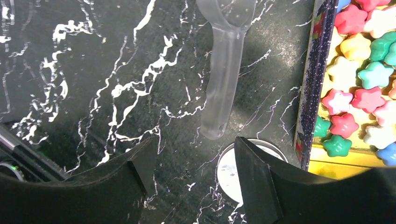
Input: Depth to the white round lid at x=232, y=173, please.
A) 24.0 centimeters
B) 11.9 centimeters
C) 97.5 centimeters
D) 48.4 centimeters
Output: A
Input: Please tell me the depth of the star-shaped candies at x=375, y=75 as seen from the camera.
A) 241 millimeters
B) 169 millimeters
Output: B
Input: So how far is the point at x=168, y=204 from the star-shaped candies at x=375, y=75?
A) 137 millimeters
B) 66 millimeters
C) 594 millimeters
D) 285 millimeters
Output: D
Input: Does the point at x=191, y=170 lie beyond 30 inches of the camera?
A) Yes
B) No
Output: B
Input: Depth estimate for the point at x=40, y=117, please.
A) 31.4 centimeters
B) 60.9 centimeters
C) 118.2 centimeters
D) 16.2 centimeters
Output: A
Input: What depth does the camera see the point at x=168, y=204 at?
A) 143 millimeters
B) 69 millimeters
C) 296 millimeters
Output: C
